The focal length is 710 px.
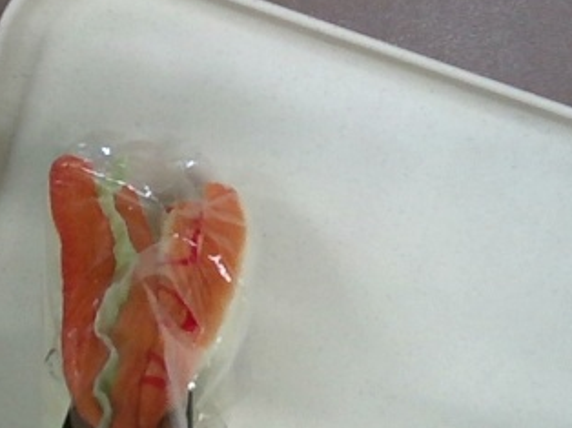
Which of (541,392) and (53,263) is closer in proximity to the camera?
(53,263)

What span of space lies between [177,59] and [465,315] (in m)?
0.13

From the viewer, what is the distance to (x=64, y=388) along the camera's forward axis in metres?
0.24

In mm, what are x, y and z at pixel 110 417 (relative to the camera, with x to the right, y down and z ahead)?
(-31, 35, 124)

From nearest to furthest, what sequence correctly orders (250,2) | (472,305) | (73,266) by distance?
(73,266) → (250,2) → (472,305)

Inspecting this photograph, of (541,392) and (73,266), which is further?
(541,392)

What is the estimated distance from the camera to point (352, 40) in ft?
0.72

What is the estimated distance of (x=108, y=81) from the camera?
0.22m

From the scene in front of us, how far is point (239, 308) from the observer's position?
0.779 feet

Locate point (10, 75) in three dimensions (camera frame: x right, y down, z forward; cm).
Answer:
(-8.8, -4.4, 21.6)

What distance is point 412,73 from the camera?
0.736 feet

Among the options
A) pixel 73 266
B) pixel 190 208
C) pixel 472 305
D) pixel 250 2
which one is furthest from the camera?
pixel 472 305

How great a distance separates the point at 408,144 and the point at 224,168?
59 mm

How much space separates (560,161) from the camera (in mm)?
233

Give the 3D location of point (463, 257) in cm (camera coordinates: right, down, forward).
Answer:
(5.7, 1.4, 23.8)

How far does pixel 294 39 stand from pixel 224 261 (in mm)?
83

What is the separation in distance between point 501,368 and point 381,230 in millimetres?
63

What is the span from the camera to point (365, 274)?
0.779 feet

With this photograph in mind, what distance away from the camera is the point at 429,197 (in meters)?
0.23

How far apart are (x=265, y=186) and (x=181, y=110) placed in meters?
0.04

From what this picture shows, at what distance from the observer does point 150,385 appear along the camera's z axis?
128 millimetres

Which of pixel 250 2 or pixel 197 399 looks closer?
pixel 250 2

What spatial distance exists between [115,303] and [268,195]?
0.10 metres
